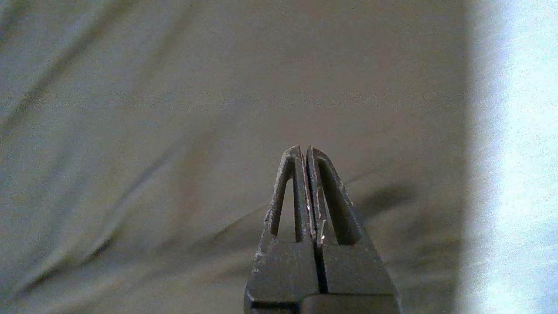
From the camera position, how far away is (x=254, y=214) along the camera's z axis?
0.202m

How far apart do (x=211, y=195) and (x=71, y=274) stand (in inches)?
5.99

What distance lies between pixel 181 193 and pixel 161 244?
0.045 meters

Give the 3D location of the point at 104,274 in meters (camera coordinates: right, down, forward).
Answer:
(-0.146, 0.096, 0.231)

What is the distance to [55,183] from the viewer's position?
239 mm

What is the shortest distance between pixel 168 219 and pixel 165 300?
6.4 cm

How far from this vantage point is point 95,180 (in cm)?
22.6

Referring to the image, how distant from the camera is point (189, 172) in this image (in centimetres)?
20.9

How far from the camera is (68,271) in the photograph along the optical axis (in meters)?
0.241

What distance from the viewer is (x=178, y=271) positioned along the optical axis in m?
0.213

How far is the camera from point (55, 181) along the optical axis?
9.39 inches

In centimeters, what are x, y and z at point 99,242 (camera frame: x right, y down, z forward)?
(-15.1, 7.0, 23.2)

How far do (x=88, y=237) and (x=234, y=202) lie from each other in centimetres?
13.4

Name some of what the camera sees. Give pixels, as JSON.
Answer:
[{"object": "garment", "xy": [174, 108]}]

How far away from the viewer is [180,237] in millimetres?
216
